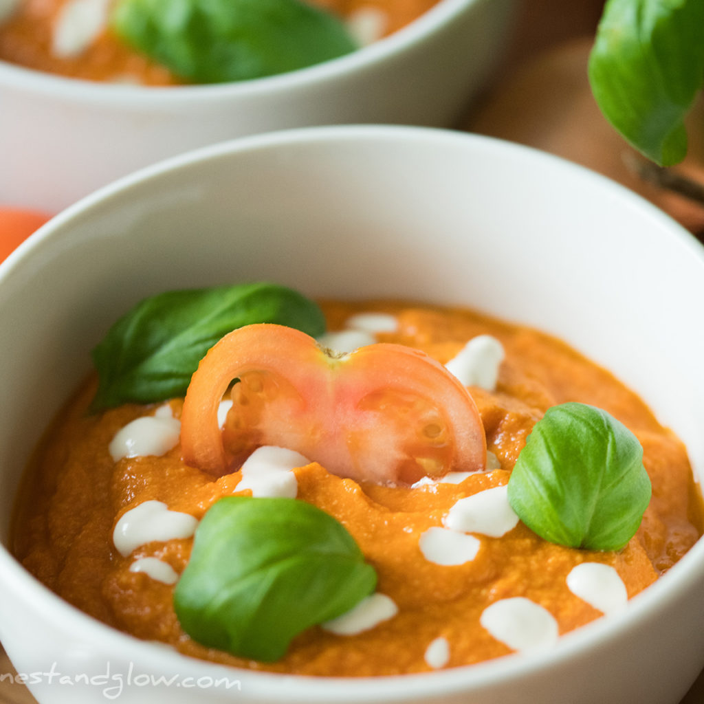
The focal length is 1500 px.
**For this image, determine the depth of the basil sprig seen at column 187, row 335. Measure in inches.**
Approx. 11.0 in.

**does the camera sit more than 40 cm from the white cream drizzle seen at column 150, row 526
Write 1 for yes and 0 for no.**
0

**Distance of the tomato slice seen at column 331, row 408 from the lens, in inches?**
Approx. 10.1 in.

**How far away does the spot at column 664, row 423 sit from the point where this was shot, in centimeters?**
Approx. 28.8 cm.

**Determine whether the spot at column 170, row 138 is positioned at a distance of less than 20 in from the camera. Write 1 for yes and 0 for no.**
1

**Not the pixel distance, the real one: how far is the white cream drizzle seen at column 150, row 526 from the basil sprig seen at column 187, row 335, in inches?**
Approx. 1.6 in.

